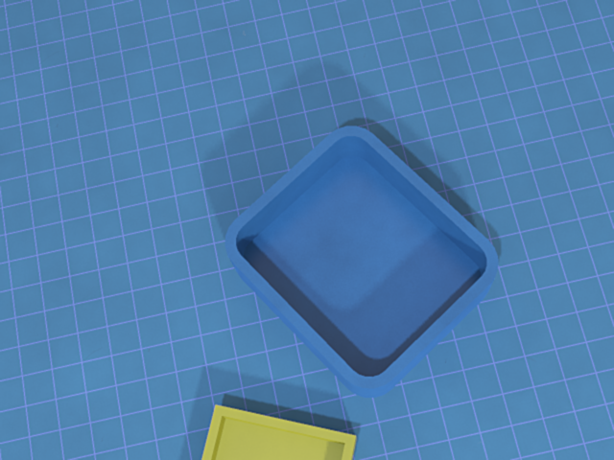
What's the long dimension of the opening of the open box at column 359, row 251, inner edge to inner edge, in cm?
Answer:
about 12.6 cm
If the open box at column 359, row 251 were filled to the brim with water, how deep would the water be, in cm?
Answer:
about 3.5 cm
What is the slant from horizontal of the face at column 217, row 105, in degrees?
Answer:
about 0°
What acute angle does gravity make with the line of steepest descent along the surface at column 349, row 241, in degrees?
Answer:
about 90°
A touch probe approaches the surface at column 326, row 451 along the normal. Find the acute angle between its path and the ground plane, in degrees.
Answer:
about 90°
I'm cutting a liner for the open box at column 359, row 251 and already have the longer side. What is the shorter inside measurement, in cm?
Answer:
about 10.9 cm
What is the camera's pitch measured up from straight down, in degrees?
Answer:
about 18°
